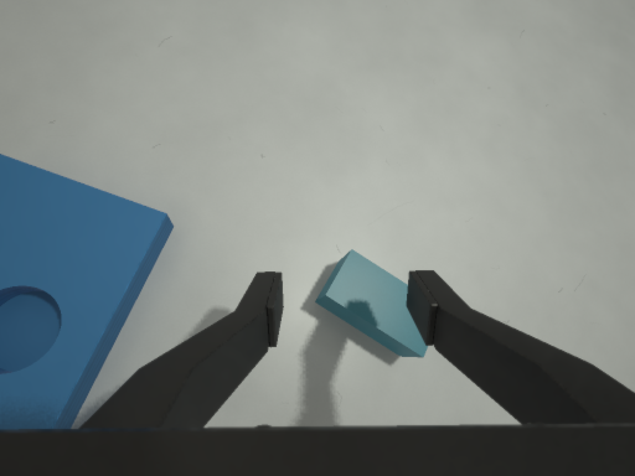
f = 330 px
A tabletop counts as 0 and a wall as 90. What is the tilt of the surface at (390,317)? 0°.
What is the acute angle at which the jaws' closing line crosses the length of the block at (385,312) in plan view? 31°.
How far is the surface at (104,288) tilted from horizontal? 0°.
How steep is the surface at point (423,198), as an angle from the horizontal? 0°.
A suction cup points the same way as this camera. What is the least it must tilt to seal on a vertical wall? 68°.
